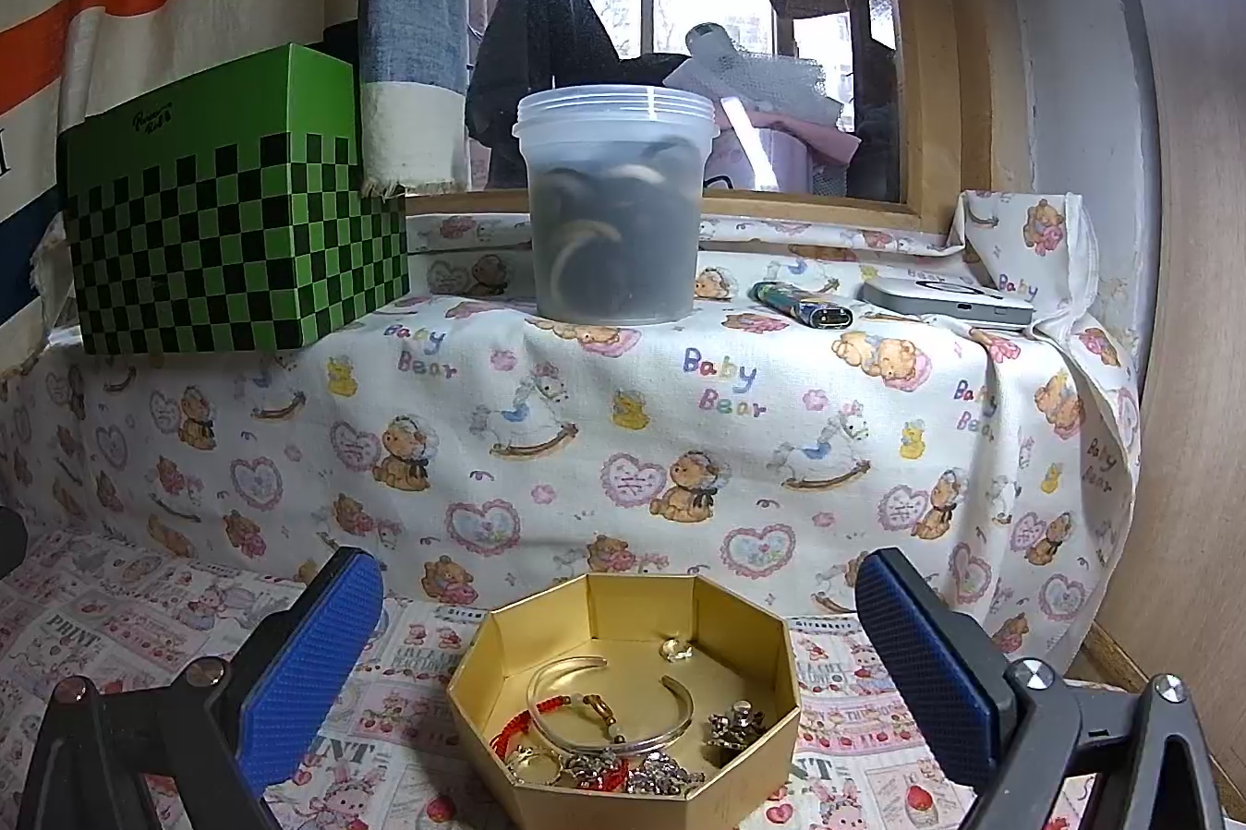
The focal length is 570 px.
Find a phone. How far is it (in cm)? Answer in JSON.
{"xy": [900, 292], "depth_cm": 26.9}
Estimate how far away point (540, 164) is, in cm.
23.5
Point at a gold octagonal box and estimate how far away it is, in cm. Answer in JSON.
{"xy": [623, 620], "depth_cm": 24.4}
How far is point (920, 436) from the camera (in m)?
0.23
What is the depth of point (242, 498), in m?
0.26
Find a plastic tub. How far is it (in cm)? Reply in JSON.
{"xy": [612, 158], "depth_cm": 22.4}
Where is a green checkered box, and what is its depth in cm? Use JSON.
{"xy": [223, 224], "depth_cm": 19.3}
